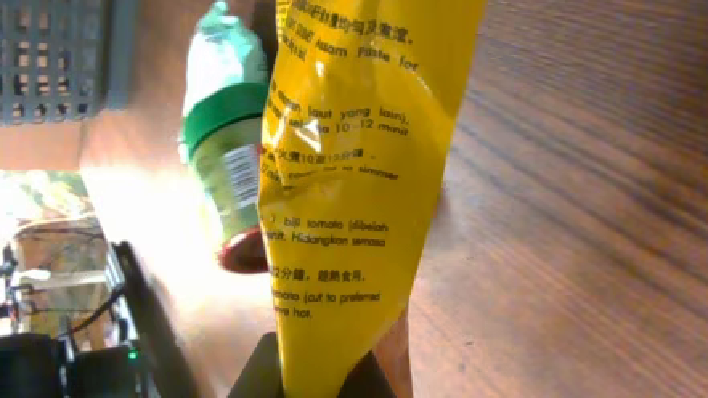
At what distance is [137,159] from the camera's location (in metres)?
0.587

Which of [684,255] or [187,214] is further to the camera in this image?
[187,214]

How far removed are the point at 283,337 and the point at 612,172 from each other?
13.1 cm

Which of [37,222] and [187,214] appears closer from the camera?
[187,214]

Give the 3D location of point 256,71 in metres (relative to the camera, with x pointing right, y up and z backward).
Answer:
(-0.060, 0.078, -0.311)

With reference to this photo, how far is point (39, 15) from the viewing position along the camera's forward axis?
51.1cm

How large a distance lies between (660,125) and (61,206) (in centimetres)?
285.6

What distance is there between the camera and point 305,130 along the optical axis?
7.3 cm

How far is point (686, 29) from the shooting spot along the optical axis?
0.491 feet

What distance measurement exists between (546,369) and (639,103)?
0.093m

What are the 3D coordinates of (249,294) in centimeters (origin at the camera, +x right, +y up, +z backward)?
(-7.4, -6.7, -36.5)

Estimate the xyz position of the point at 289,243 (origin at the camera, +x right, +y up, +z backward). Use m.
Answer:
(-0.009, -0.006, -0.073)

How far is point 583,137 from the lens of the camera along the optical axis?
0.174 meters

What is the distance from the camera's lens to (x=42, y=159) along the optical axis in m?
0.863

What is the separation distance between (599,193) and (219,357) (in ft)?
1.089

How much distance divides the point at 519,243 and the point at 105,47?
54.3 cm

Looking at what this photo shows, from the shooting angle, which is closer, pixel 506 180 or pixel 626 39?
pixel 626 39

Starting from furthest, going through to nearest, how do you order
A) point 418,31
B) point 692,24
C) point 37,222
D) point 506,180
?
point 37,222, point 506,180, point 692,24, point 418,31

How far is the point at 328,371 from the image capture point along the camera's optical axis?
76mm

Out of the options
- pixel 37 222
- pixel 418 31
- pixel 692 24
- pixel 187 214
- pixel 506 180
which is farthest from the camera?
pixel 37 222

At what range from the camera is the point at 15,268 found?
2.201 metres

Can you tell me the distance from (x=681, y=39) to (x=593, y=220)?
0.058 m

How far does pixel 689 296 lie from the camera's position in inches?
6.02
